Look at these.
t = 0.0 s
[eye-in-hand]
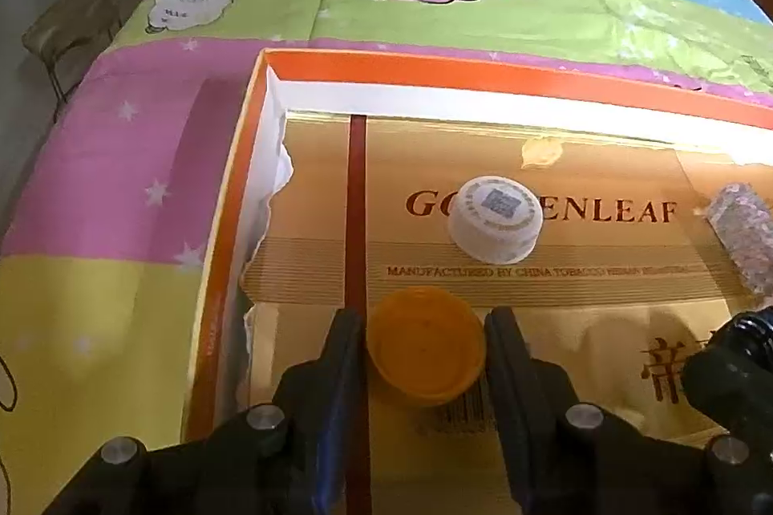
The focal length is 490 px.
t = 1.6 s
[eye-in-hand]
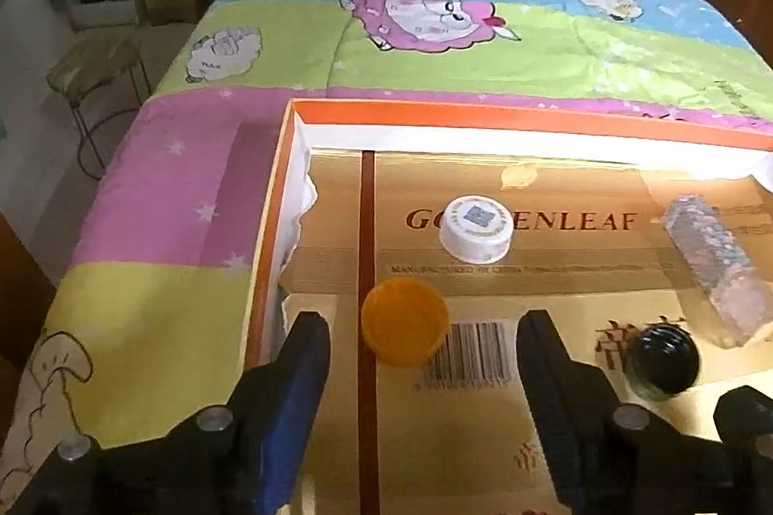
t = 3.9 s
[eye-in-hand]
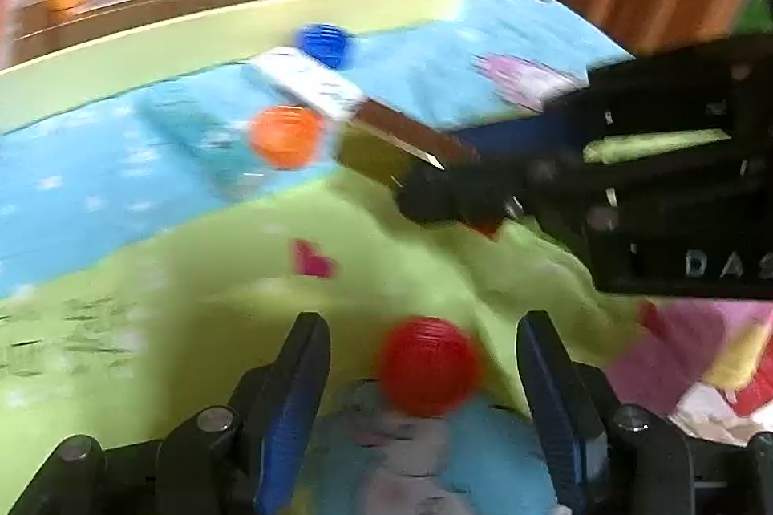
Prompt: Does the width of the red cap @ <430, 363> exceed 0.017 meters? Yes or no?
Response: yes

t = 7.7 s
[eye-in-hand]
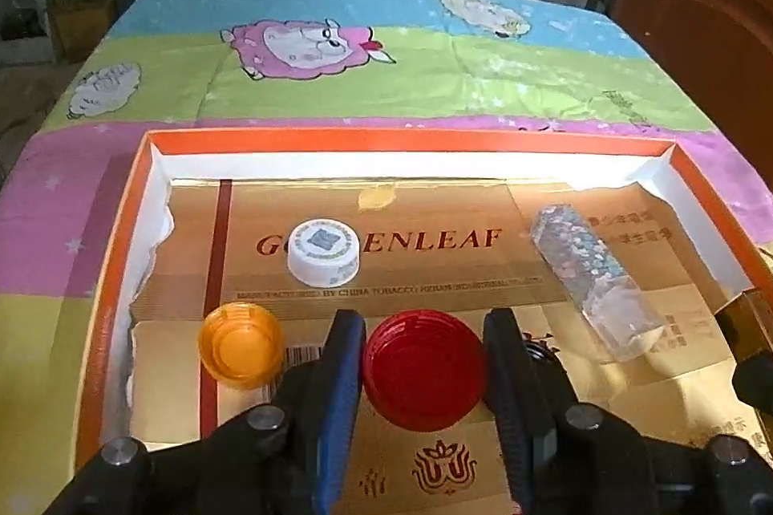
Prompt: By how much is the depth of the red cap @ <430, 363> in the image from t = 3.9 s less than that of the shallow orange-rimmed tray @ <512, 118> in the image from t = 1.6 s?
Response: 0.100 meters

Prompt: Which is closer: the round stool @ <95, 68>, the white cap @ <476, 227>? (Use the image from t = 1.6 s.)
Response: the white cap

